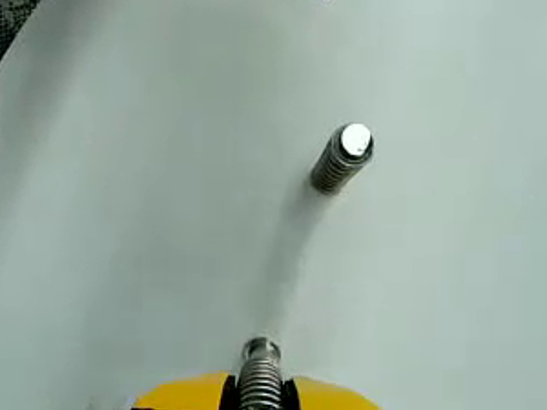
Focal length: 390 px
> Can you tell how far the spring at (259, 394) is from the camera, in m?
0.10 m
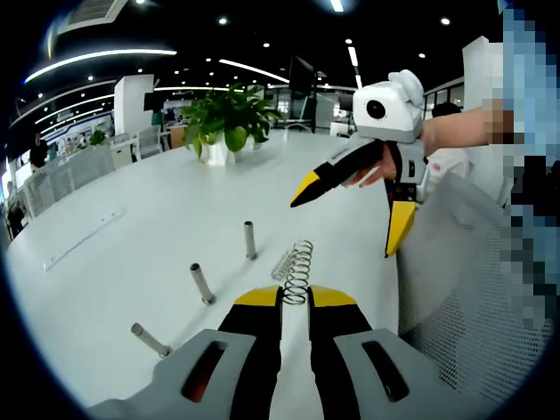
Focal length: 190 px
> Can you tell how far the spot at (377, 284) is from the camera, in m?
0.21 m
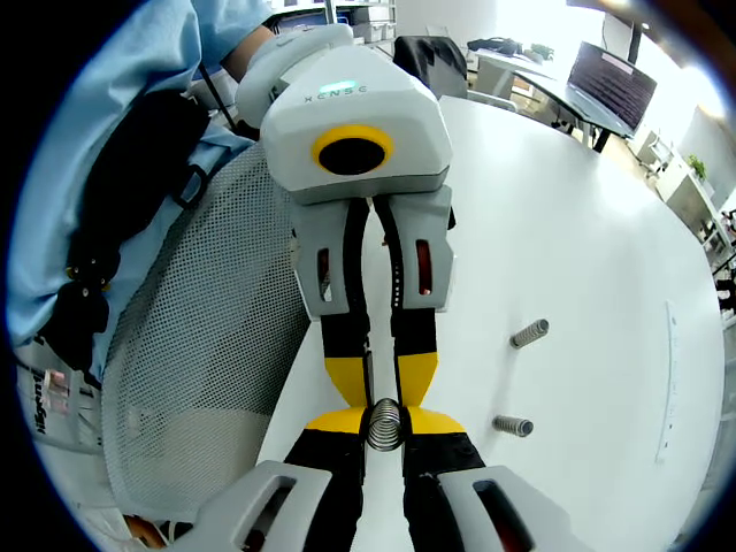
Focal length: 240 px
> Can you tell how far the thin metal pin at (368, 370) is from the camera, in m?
0.12 m
